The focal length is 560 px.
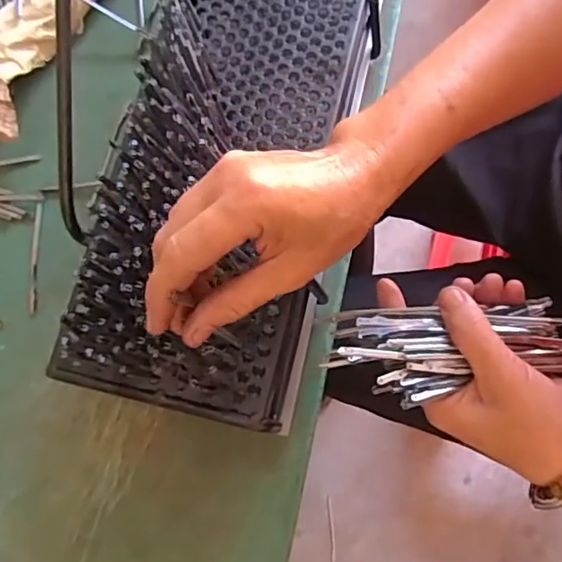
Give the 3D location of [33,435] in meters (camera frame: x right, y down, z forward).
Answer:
(-0.182, 0.113, 0.453)

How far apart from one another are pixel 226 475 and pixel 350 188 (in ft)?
0.819

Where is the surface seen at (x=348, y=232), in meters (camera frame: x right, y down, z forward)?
(0.034, -0.024, 0.272)

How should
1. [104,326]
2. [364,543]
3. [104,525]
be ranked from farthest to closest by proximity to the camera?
[364,543] → [104,525] → [104,326]

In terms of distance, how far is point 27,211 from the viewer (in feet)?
1.616

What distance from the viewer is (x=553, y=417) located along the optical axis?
27.0cm

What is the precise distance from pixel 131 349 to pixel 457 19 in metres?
1.099

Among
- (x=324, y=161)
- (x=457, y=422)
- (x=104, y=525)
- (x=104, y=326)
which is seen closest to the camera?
(x=324, y=161)

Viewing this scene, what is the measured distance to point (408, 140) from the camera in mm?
272

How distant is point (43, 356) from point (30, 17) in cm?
29.2

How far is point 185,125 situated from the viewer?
339 mm

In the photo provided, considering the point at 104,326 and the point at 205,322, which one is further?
the point at 104,326

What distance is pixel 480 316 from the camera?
11.63 inches

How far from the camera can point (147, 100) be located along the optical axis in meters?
0.353

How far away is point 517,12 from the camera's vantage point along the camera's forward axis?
278mm

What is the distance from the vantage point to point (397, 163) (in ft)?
0.898

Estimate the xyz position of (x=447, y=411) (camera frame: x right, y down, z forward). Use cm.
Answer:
(9.1, 7.0, 29.9)

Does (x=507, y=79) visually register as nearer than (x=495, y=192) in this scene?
Yes

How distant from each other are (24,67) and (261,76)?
0.243 metres

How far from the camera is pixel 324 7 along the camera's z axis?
37.6 cm

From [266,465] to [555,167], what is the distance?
320 millimetres

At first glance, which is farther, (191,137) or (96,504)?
(96,504)

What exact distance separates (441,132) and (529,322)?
118mm
